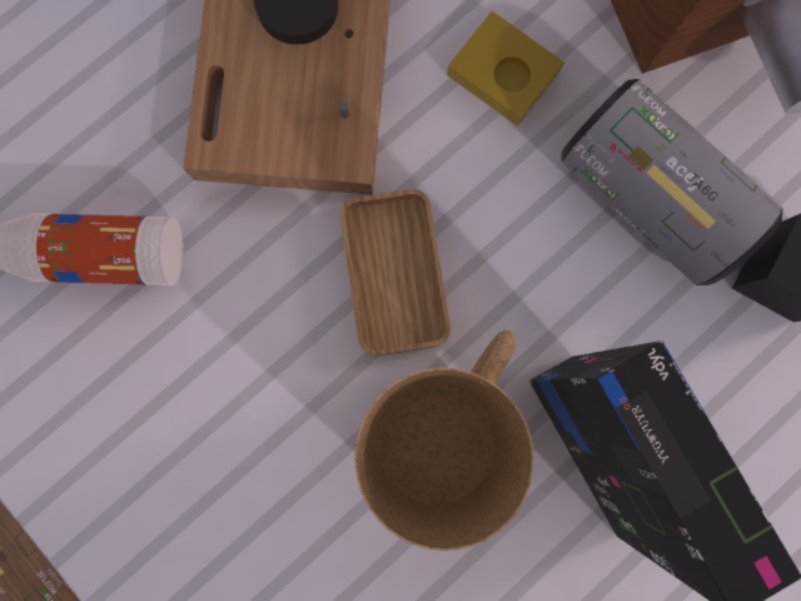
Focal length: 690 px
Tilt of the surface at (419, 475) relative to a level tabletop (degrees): 0°
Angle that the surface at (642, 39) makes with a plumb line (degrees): 0°
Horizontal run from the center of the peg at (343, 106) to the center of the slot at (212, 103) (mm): 85mm
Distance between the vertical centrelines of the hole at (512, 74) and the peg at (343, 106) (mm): 114mm
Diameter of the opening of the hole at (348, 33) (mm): 6mm
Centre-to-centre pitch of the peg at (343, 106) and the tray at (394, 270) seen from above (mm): 104mm
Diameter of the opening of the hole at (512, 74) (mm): 24mm
